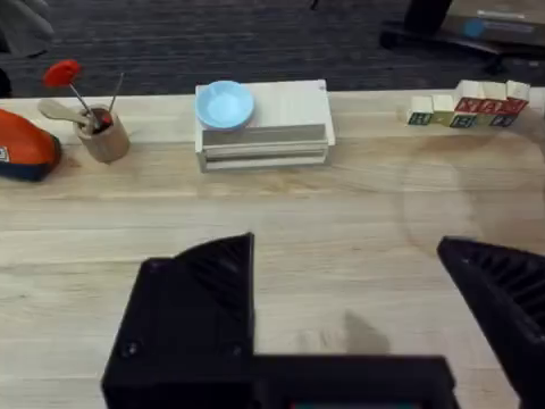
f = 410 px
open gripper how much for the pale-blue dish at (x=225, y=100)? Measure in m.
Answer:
0.078 meters
